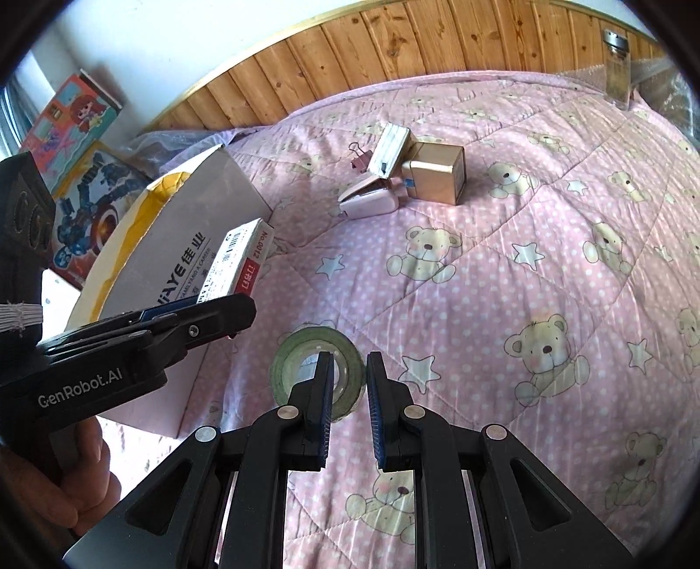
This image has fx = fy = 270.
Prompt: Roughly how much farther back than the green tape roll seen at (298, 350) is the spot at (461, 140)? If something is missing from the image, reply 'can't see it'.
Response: 16.3 centimetres

